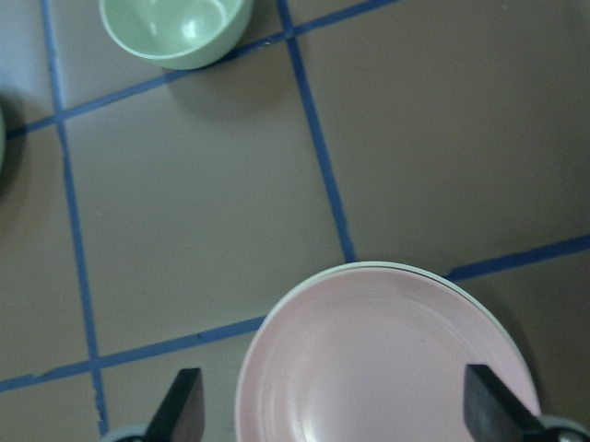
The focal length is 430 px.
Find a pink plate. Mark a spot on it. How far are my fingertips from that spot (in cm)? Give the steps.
Where the fingertips would meet: at (330, 375), depth ≈ 16.0 cm
Pink plate: at (359, 356), depth ≈ 32.4 cm
Ahead = object depth - fingertip depth = 32.4 - 16.0 = 16.4 cm
Right of the fingertips ≈ 3.5 cm
Down from the fingertips ≈ 4.4 cm
Distance = √(ahead² + right² + down²) = √(16.4² + 3.5² + 4.4²) = 17.3 cm
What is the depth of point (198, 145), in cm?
38.9
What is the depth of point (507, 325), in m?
0.311
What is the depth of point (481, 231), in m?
0.325
